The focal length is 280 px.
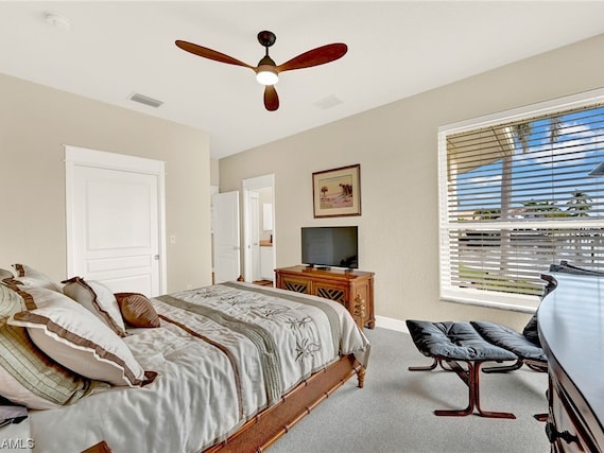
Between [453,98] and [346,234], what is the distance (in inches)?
74.8

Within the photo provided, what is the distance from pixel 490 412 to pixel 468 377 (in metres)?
0.22

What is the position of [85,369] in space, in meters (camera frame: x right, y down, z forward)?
(-0.79, 0.52, 1.02)

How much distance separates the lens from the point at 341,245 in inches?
141

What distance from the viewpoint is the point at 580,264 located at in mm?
2345

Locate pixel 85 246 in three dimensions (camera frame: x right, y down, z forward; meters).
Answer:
(-2.42, 0.22, 3.14)

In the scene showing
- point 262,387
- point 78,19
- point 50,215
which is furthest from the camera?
point 50,215

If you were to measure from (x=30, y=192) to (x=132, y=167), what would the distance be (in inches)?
39.0

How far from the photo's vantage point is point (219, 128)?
4195 mm

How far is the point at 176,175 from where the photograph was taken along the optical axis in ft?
12.9

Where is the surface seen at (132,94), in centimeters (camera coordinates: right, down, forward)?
(-188, -146, 310)

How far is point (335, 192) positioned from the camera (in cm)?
393

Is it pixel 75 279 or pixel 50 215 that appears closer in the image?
pixel 75 279

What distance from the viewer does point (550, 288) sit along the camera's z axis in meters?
1.54

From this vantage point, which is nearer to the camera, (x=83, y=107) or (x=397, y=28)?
(x=397, y=28)

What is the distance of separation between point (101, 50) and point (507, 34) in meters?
3.30

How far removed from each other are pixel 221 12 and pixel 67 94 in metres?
2.26

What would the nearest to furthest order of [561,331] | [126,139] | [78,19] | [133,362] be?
[561,331]
[133,362]
[78,19]
[126,139]

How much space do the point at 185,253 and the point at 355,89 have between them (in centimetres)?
309

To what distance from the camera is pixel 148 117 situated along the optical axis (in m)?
3.64

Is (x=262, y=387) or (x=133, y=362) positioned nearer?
(x=133, y=362)

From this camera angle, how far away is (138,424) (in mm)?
1032

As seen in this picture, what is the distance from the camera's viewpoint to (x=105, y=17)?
1.97 m
